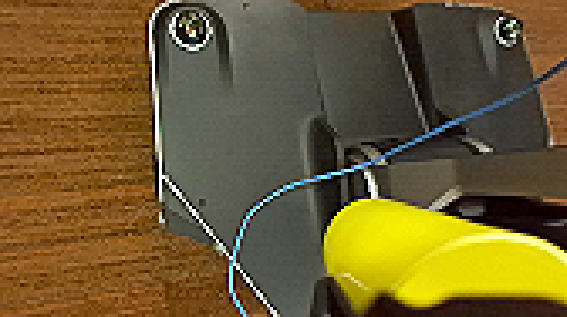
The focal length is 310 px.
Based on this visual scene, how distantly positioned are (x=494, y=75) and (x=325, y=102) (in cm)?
30.8

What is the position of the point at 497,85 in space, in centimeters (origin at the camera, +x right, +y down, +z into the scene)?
(37.0, -12.5, 52.8)

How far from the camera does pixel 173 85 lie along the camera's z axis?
1.310 ft

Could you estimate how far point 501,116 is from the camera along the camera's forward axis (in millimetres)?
519

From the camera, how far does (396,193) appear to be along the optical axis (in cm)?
32.2

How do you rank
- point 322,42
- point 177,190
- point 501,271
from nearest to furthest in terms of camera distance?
point 501,271 → point 177,190 → point 322,42

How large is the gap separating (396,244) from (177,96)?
0.334 m

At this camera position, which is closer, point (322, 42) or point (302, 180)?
point (302, 180)

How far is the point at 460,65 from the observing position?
1.692ft

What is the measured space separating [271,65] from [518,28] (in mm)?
448

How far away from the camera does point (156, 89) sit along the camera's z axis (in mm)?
394

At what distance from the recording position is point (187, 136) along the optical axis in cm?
39.4

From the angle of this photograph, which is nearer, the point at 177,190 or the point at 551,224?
the point at 551,224

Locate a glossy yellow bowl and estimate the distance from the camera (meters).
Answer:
(443,261), 0.142 meters

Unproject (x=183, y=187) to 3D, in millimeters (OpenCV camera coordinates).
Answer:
(-124, 36, 382)

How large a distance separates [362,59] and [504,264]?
0.431 m

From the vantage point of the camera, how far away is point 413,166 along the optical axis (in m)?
0.304

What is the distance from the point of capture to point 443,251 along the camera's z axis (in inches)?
5.54
